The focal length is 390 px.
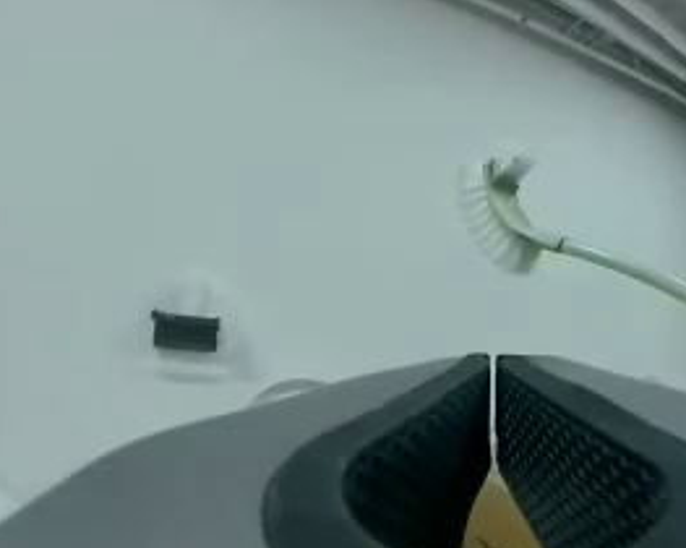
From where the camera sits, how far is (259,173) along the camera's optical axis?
49.45 inches

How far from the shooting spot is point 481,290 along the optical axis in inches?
57.28

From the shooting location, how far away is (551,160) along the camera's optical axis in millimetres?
1618

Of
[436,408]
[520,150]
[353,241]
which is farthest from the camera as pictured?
[520,150]

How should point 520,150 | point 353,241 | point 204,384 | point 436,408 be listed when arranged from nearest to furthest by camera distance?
point 436,408 → point 204,384 → point 353,241 → point 520,150

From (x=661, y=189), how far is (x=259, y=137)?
2.354 m

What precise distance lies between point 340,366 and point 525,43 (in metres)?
1.749

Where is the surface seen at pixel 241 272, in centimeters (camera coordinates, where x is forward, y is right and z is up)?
(123.1, -29.7, -0.1)

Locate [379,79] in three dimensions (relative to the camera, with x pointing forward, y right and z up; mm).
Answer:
(1384, 106, 725)

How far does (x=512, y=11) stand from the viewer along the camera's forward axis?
146.3 cm

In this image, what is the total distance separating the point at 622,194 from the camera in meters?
1.773

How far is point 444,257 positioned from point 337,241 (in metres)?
0.398

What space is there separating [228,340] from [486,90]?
1.401m

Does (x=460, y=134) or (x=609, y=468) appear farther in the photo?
(x=460, y=134)

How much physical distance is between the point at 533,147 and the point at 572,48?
84.6cm

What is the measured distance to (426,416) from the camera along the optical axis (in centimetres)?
9.0

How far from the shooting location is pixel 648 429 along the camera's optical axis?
2.46 inches

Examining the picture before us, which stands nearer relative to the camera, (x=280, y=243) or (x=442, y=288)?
(x=280, y=243)

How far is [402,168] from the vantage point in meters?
1.396

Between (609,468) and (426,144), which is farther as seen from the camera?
(426,144)

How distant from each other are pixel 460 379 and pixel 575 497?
0.039 m

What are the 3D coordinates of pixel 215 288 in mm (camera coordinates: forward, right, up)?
(1209, -365, -48)

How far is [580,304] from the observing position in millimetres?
1599
